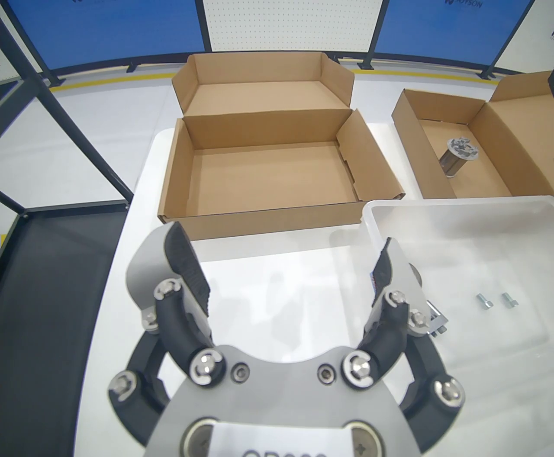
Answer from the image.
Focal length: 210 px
Operator: Which has the lower depth value, the spot at (x=494, y=192) or the spot at (x=184, y=48)?
A. the spot at (x=494, y=192)
B. the spot at (x=184, y=48)
Robot: A. the spot at (x=494, y=192)
Operator: How much distance separates the camera from the tray located at (x=454, y=217)?
A. 9.7 cm
B. 16.3 cm
C. 27.2 cm
D. 45.6 cm
Robot: C. 27.2 cm
Operator: Measure the tray located at (x=454, y=217) to the spot at (x=275, y=25), straight line.
A. 286.4 cm
B. 117.9 cm
C. 446.5 cm
D. 183.7 cm
Robot: D. 183.7 cm
Operator: What's the distance to the spot at (x=475, y=276) from the camera position?
A. 20.1 cm
B. 29.5 cm
Robot: B. 29.5 cm
Operator: Tell me which of the spot at (x=124, y=323) and the spot at (x=275, y=25) is more distant from the lens.
A. the spot at (x=275, y=25)
B. the spot at (x=124, y=323)
Robot: A. the spot at (x=275, y=25)
Operator: How far is the spot at (x=395, y=71) from me, looking through this camera?
A. 44.4 cm
B. 22.5 cm
C. 173.2 cm
D. 87.7 cm
Robot: C. 173.2 cm
Operator: Along the viewing direction, how far away is the spot at (x=356, y=194)?
A. 337.2 cm
B. 75.2 cm
C. 159.3 cm
D. 35.5 cm
Robot: D. 35.5 cm
Operator: What's the as-the-crow-flies distance from the spot at (x=356, y=194) to the spot at (x=124, y=323)?
A. 24.3 cm
B. 9.3 cm
C. 15.1 cm
D. 39.3 cm
Robot: D. 39.3 cm
